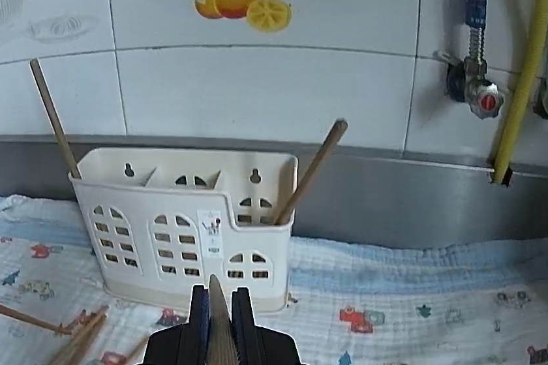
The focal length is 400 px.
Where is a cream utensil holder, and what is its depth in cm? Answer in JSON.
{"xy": [190, 241], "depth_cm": 33.7}
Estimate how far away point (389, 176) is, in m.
0.404
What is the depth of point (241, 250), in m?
0.335
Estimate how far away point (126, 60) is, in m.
0.435
